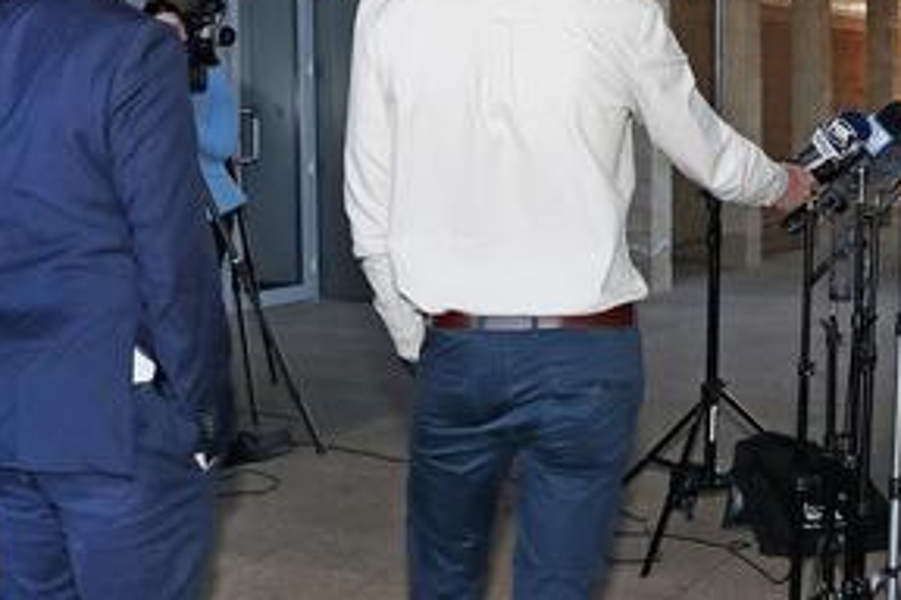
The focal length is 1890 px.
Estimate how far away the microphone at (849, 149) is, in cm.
343.9
